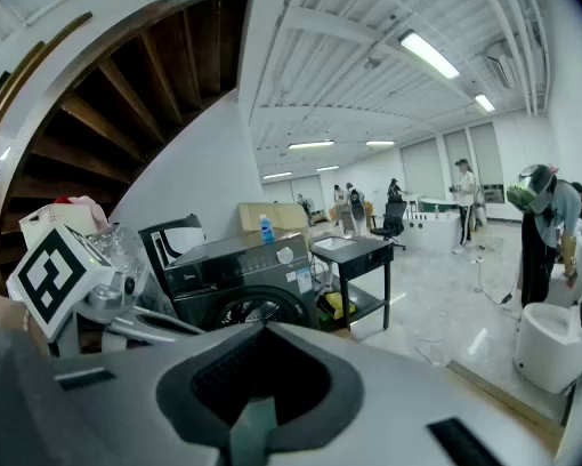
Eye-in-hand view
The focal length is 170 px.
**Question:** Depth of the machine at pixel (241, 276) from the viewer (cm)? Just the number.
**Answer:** 61.5

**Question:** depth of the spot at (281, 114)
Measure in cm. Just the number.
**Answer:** 255.1

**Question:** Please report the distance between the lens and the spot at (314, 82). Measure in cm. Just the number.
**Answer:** 195.6

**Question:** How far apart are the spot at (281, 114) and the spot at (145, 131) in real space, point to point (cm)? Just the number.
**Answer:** 215.2

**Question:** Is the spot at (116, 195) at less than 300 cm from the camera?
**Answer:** Yes.

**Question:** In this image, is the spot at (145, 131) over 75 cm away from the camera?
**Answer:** Yes.

